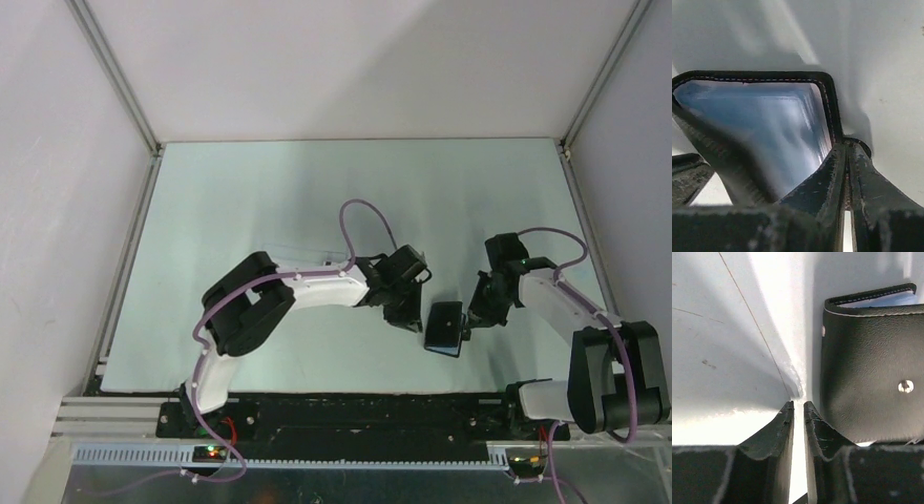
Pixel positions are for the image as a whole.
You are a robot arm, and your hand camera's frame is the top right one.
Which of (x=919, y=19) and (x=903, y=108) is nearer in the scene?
(x=919, y=19)

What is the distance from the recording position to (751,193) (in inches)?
7.40

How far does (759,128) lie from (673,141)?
0.251 feet

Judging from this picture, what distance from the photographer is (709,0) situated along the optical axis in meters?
0.136

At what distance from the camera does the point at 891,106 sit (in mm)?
143

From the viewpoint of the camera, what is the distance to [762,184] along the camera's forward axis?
0.188 meters

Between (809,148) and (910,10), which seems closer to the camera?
(910,10)

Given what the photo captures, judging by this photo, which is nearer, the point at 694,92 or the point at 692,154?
the point at 694,92

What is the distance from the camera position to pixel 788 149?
0.169m

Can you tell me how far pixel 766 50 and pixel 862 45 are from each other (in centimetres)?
4.3

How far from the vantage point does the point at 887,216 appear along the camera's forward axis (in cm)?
3.4

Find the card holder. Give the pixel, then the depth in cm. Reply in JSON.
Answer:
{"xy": [759, 127], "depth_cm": 16.6}

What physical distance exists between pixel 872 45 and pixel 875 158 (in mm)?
68

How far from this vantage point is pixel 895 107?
14.3 cm

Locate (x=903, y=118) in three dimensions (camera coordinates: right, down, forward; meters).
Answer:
(0.049, -0.003, 0.145)

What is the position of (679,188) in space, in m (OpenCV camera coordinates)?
(-0.067, 0.036, 0.201)

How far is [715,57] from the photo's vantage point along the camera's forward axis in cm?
15.7

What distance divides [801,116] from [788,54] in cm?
2.8
